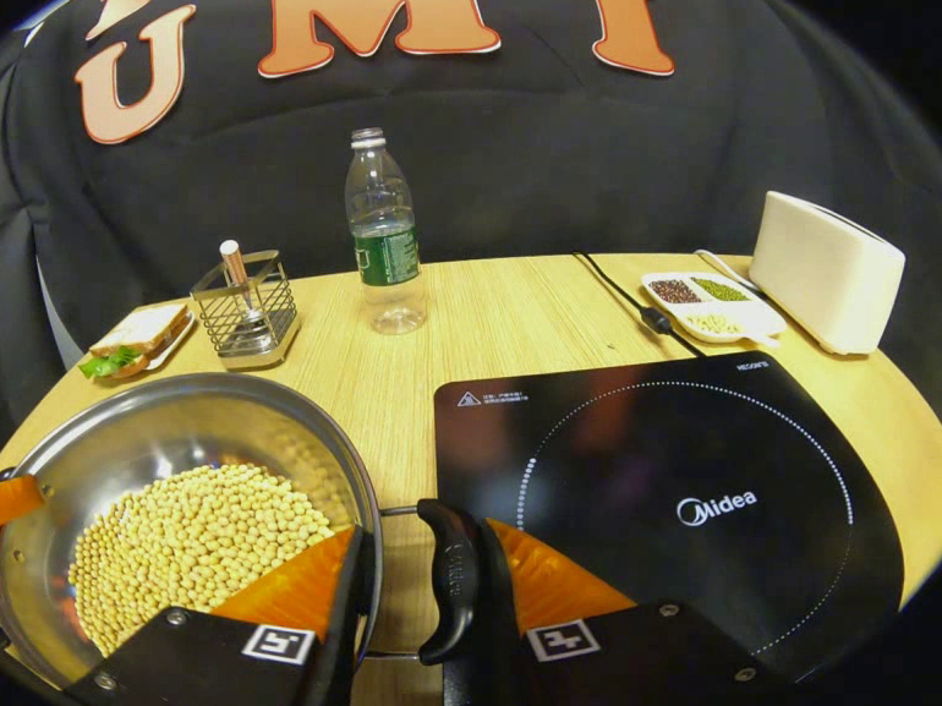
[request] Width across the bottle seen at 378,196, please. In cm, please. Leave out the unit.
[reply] 6.1
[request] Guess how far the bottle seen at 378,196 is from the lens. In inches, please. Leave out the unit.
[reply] 13.4
